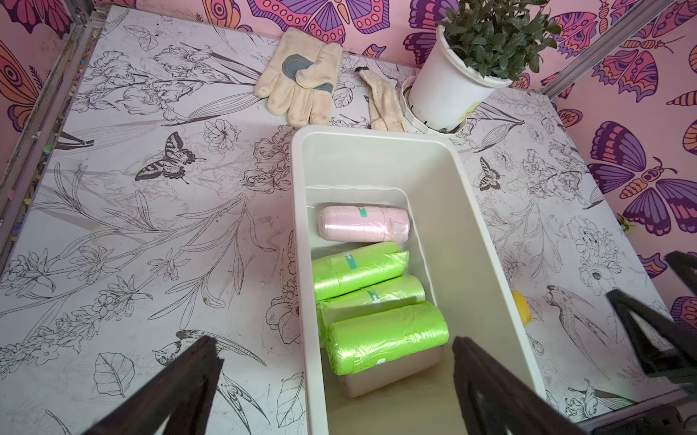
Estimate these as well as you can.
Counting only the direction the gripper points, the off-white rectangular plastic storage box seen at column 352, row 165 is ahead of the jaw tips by 240 millimetres.
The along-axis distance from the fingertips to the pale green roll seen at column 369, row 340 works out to 109 millimetres.
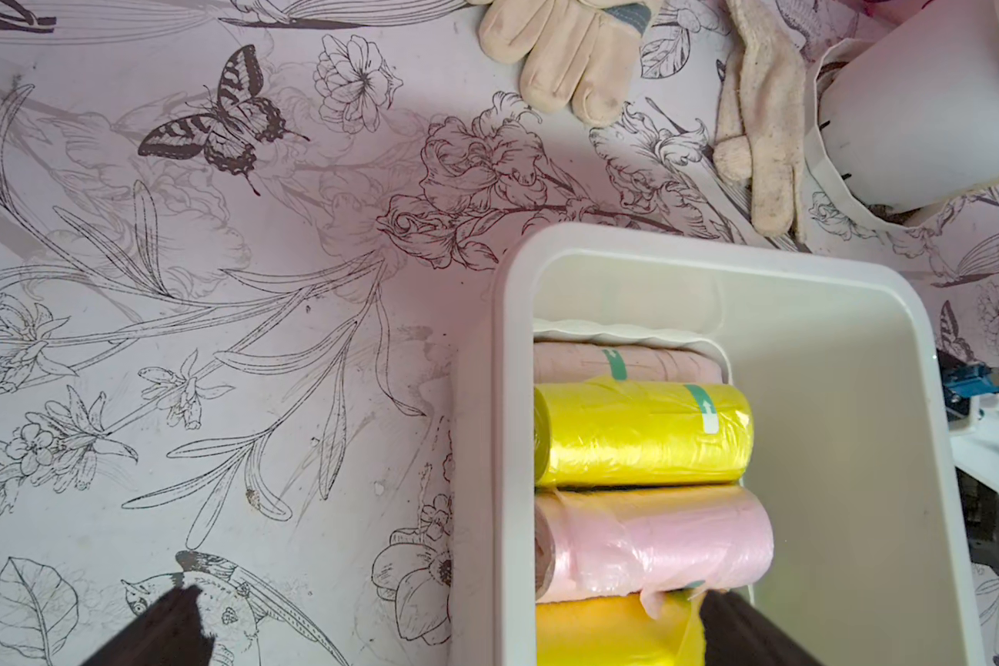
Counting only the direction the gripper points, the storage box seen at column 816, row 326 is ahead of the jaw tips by 175 millimetres.
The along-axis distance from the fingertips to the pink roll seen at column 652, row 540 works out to 109 millimetres.
